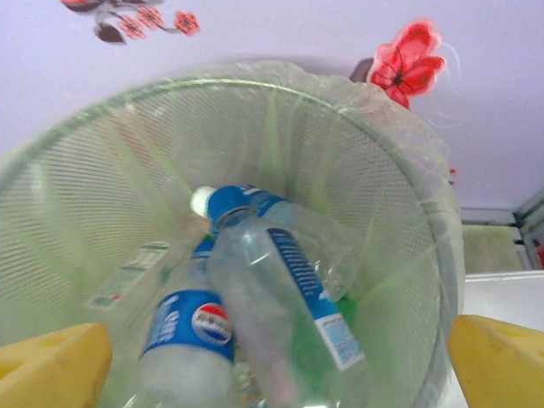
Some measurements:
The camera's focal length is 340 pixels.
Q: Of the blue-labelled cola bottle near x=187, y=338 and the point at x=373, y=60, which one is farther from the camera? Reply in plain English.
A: My answer is the point at x=373, y=60.
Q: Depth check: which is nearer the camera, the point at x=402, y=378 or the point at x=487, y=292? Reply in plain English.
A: The point at x=402, y=378, by the look of it.
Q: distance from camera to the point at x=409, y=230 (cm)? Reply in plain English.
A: The camera is 20.2 cm from the point at x=409, y=230.
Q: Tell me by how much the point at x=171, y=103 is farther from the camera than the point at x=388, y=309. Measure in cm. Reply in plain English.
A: 4.1 cm more distance.
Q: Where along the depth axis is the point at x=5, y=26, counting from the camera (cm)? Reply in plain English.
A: Depth: 31.8 cm.
